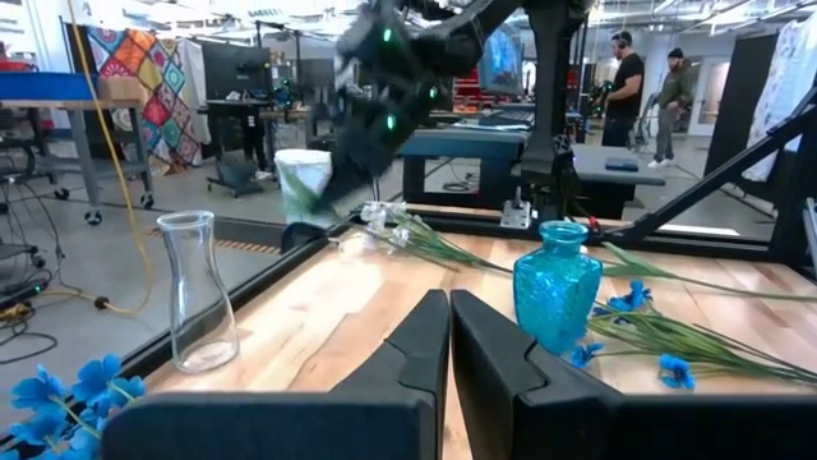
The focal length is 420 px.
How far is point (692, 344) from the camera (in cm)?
41.0
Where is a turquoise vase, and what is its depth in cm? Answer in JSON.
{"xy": [557, 275], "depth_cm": 38.9}
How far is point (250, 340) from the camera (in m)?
0.44
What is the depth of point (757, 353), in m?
0.42
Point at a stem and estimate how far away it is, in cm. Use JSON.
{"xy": [60, 403], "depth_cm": 27.2}
